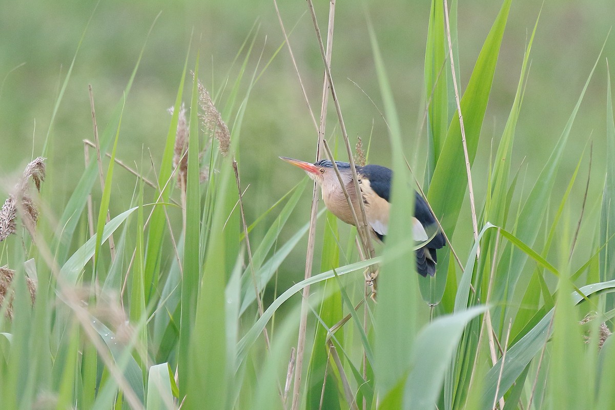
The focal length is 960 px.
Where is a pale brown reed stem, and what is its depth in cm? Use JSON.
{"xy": [99, 165], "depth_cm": 171.4}
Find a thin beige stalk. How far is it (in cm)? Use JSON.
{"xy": [251, 263], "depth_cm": 164.0}
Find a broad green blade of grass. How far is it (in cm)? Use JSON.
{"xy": [396, 259], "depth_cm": 126.1}
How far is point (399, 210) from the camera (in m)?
1.276
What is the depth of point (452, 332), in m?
1.245
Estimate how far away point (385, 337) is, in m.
1.271
